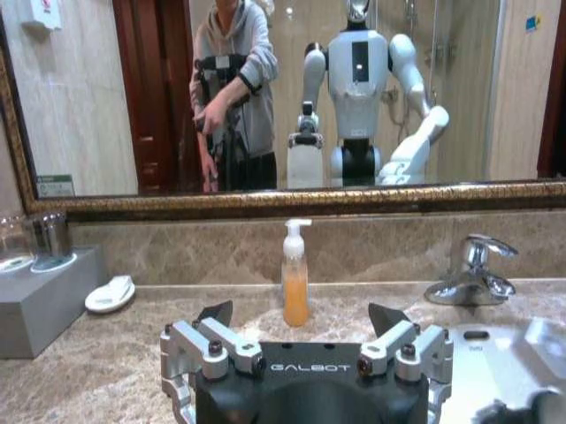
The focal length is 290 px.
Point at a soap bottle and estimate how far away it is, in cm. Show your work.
Position in the image: (294, 268)
Edges: (281, 272), (307, 273)
Span in pixels = sqrt((307 - 281)^2 + (273 - 272)^2) = 26 px
Actual span ≈ 4.4 cm
Depth = focal length * actual span / span in pixels = 290 * 4.4 / 26 = 49.1 cm
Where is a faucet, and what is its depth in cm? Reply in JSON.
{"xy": [470, 284], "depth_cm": 50.7}
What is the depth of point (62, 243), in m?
0.549
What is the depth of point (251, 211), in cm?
58.1
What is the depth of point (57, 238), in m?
0.541
